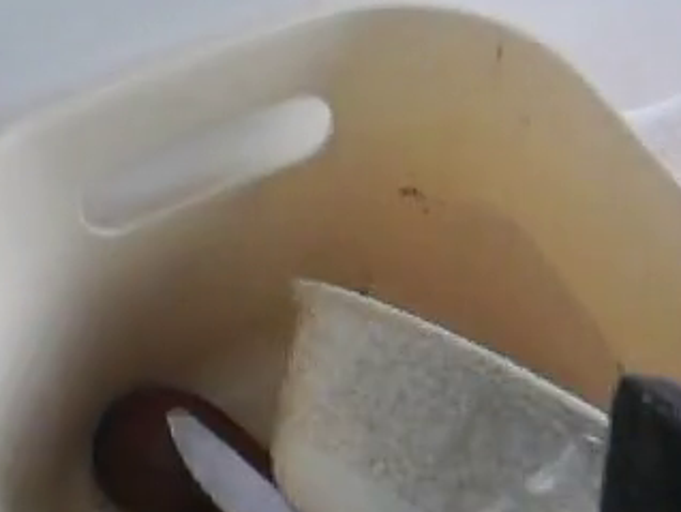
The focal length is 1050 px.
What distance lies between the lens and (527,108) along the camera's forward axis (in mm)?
280

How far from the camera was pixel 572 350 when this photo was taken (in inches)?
12.17

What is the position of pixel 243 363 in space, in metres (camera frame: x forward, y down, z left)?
(0.363, 0.036, 0.033)

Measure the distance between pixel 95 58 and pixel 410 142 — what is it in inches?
3.85

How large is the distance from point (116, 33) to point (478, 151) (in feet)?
0.353

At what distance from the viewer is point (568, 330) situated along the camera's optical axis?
30.7 cm

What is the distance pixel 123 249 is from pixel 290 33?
81 millimetres

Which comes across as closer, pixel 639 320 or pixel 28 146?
pixel 28 146

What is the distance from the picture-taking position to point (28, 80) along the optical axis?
9.94 inches

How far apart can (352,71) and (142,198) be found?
0.231ft

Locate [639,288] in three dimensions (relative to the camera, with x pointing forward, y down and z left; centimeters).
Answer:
(27.3, 0.8, -7.5)

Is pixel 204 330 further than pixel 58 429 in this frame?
Yes

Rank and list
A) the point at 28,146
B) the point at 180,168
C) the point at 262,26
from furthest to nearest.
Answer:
the point at 180,168
the point at 262,26
the point at 28,146

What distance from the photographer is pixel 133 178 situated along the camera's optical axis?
294mm

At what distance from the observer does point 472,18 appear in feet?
0.902

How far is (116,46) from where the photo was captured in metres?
0.257

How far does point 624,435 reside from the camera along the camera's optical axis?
0.383ft

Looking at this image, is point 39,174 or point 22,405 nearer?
point 39,174

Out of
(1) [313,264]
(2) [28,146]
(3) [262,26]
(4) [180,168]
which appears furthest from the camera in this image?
(1) [313,264]

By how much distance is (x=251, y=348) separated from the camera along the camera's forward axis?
1.193ft

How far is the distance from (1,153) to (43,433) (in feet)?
0.307

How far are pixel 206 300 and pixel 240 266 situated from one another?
1.7 cm

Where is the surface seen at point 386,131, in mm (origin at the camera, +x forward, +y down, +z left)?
(308, -36, -14)
